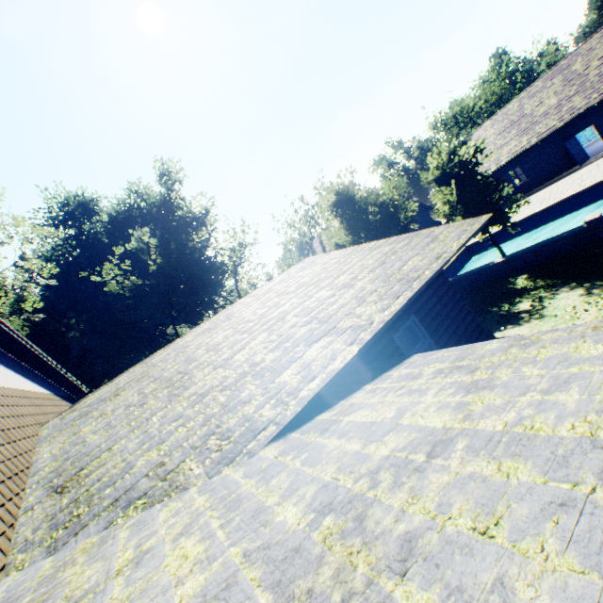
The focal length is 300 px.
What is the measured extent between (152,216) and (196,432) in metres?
48.2

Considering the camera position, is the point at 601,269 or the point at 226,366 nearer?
the point at 226,366

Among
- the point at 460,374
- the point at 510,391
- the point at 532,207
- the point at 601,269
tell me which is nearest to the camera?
the point at 510,391

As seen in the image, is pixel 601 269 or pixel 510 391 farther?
pixel 601 269

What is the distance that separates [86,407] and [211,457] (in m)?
6.08

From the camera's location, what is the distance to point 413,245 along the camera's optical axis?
27.0 feet

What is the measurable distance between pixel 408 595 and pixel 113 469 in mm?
4804

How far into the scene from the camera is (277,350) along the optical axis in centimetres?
578

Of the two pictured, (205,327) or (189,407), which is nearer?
(189,407)

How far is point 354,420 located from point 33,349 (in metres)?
12.4

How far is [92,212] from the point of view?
137 ft

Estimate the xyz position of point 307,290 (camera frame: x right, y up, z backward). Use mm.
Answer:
(177, 313, -8711)

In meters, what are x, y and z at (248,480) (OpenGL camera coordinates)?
(-0.50, -1.70, -2.86)

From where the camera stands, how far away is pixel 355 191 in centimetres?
1827

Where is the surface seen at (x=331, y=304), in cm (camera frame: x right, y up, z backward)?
(67, -7, -680)

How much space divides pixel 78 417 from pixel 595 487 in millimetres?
9200

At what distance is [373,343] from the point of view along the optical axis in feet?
22.4

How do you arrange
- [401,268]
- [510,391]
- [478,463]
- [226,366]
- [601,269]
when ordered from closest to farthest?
1. [478,463]
2. [510,391]
3. [226,366]
4. [401,268]
5. [601,269]

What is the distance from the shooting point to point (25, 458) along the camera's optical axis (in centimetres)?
591

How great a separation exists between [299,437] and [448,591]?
2.36m

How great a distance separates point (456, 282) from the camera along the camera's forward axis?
49.1 feet

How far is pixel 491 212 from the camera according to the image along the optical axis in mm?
12438

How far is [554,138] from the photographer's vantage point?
24.5m
